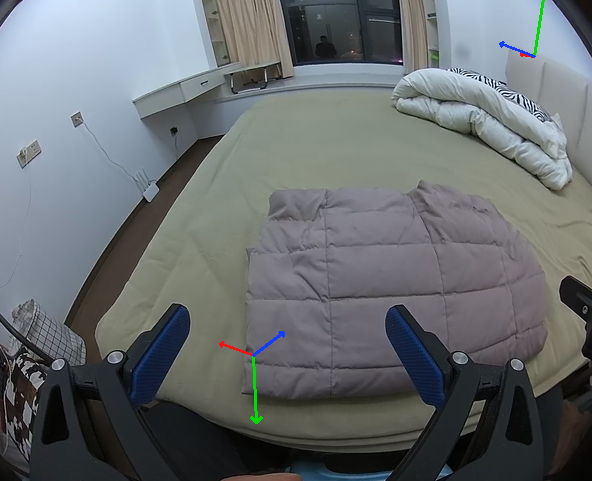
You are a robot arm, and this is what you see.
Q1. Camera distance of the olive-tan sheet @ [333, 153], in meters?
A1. Approx. 0.731 meters.

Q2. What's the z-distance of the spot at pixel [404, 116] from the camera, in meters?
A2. Approx. 0.979 meters.

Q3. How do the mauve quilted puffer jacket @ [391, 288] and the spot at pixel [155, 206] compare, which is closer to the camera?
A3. The mauve quilted puffer jacket @ [391, 288].

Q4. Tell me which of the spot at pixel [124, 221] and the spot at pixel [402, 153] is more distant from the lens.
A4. The spot at pixel [124, 221].

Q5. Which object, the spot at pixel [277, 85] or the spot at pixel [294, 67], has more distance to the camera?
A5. The spot at pixel [294, 67].

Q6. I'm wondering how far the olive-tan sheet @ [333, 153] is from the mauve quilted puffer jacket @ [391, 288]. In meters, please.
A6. Approx. 0.588 meters.

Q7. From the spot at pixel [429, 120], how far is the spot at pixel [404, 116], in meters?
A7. Approx. 0.125 meters.

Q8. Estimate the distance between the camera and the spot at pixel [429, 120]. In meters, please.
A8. Approx. 0.935 meters.

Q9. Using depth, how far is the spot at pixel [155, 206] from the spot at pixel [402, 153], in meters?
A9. Approx. 1.913 meters.

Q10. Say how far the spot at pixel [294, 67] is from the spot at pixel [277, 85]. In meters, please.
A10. Approx. 0.904 meters.

